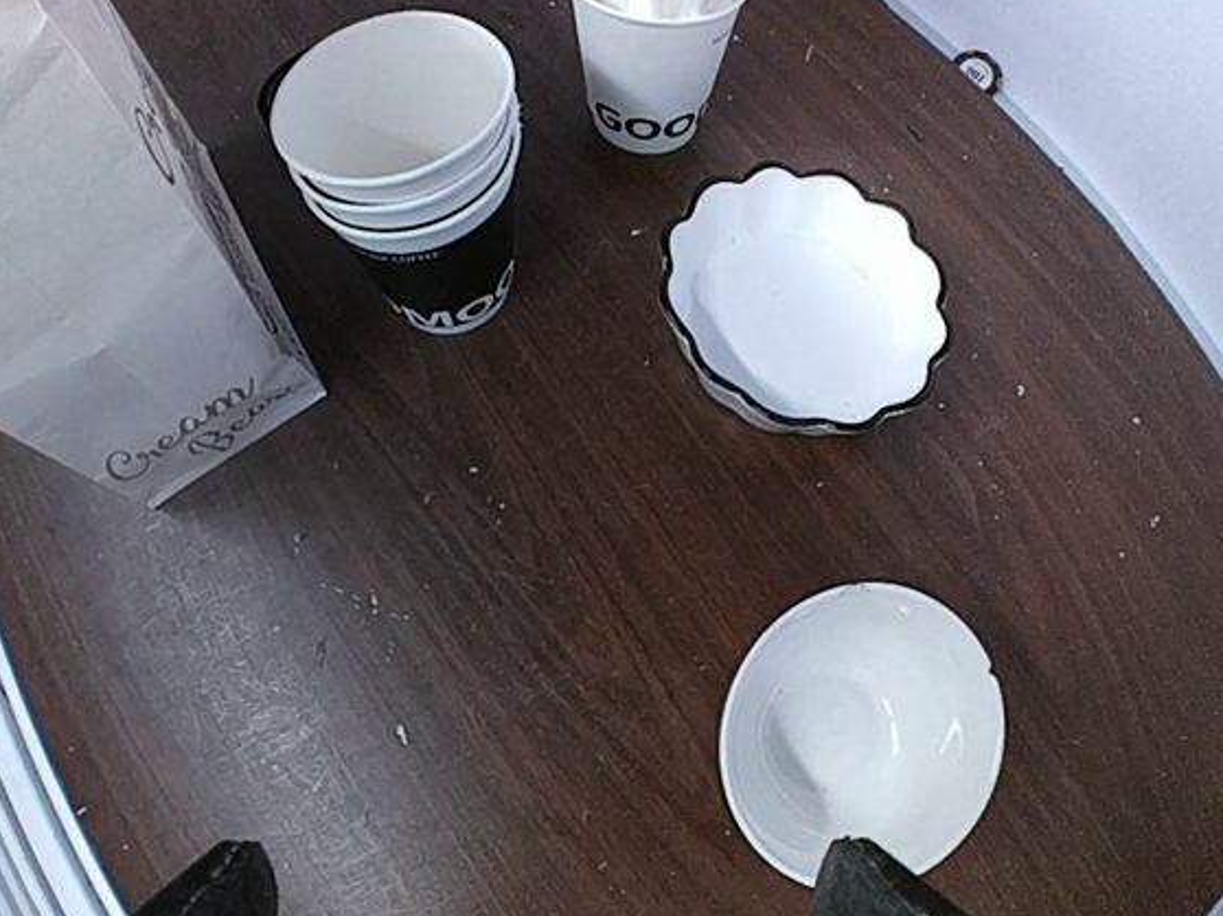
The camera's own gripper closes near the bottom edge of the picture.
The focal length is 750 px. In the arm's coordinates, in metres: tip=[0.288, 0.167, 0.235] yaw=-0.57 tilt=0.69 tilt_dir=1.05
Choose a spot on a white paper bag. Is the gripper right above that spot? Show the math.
White paper bag: at (36, 250)
Going straight down, the gripper lands at: (564, 768)
Error right in the image ≈ -0.148 m
Error up in the image ≈ 0.149 m
Image right, in the arm's axes = (cos(yaw), sin(yaw)) = (cos(-0.57), sin(-0.57)) = (0.842, -0.540)
Image up, in the arm's axes = (-sin(yaw), cos(yaw)) = (0.540, 0.842)
Move = error right × image right + error up × image up = -0.148 × (0.842, -0.540) + 0.149 × (0.540, 0.842) = (-0.044, 0.205) m
New position = tip + move = (0.288, 0.167) + (-0.044, 0.205) = (0.244, 0.372) m
Length of the move = √((-0.044)² + 0.205²) = 0.210 m
Lined up (within 0.02 m)? 0.210 ≥ 0.02, so no
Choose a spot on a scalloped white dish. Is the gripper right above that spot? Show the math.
Scalloped white dish: at (801, 285)
Going straight down, the gripper lands at: (564, 768)
Error right in the image ≈ 0.126 m
Error up in the image ≈ 0.224 m
Image right, in the arm's axes = (cos(yaw), sin(yaw)) = (cos(-0.57), sin(-0.57)) = (0.842, -0.540)
Image up, in the arm's axes = (-sin(yaw), cos(yaw)) = (0.540, 0.842)
Move = error right × image right + error up × image up = 0.126 × (0.842, -0.540) + 0.224 × (0.540, 0.842) = (0.227, 0.121) m
New position = tip + move = (0.288, 0.167) + (0.227, 0.121) = (0.515, 0.288) m
Length of the move = √(0.227² + 0.121²) = 0.257 m
Lined up (within 0.02 m)? 0.257 ≥ 0.02, so no
